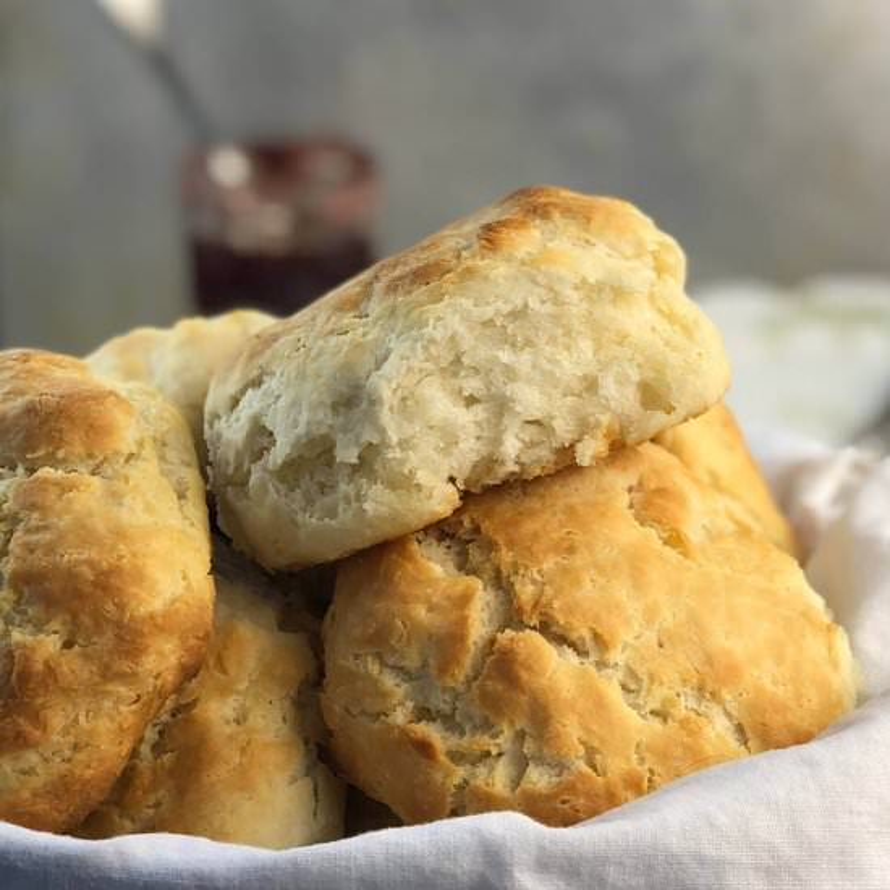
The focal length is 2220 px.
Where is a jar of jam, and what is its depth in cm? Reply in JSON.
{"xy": [277, 222], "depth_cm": 65.3}
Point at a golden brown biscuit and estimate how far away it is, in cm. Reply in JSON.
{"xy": [575, 648], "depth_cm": 35.2}
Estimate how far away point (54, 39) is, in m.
0.73
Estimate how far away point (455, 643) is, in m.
0.35
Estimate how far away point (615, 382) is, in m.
0.36
